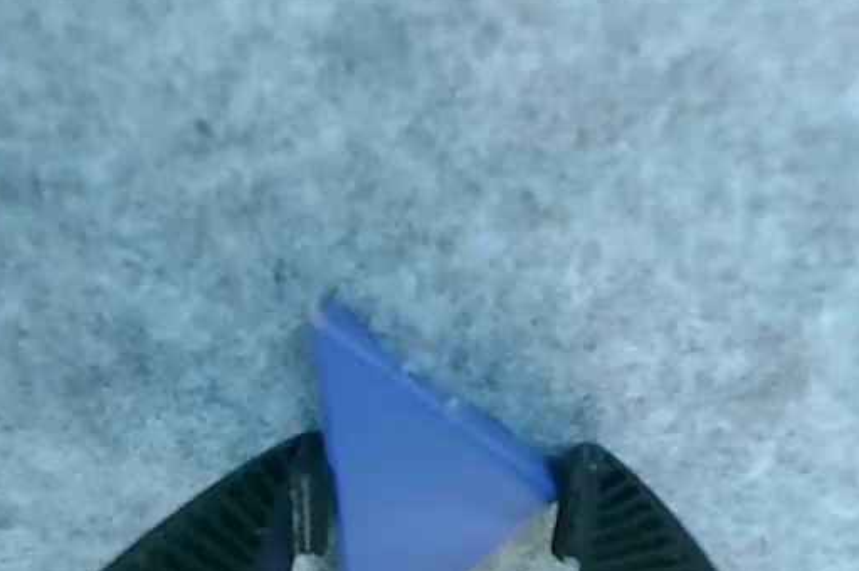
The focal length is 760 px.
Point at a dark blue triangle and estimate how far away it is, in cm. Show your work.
Pixel: (434, 481)
Edges: (335, 480), (541, 454)
Span in pixels = √((541 − 335)² + (480 − 454)²) = 208 px
True span ≈ 3.1 cm
Depth = focal length × true span / span in pixels = 760 × 3.1 / 208 = 11.3 cm
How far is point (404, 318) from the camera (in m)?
0.105
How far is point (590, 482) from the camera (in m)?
0.105
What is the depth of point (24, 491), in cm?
12.2
